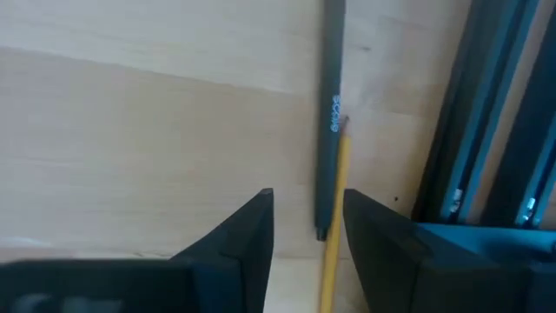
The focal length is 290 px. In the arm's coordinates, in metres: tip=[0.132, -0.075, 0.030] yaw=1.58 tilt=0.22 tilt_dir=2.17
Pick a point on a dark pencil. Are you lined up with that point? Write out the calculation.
Dark pencil: pixel (325, 156)
Going straight down, the gripper lands at: (281, 172)
Gap right in the picture ~ 0.024 m
Gap up in the picture ~ 0.008 m
Picture right, in the arm's axes = (cos(yaw), sin(yaw)) = (cos(1.58), sin(1.58)) = (-0.009, 1.000)
Picture up, in the arm's axes = (-sin(yaw), cos(yaw)) = (-1.000, -0.009)
Move = gap right * picture right + gap up * picture up = 0.024 * (-0.009, 1.000) + 0.008 * (-1.000, -0.009) = (-0.008, 0.024) m
New position = tip + move = (0.132, -0.075) + (-0.008, 0.024) = (0.124, -0.051) m
Length of the move = sqrt((-0.008)**2 + 0.024**2) = 0.025 m
Lined up (within 0.02 m)? 0.025 >= 0.02, so no
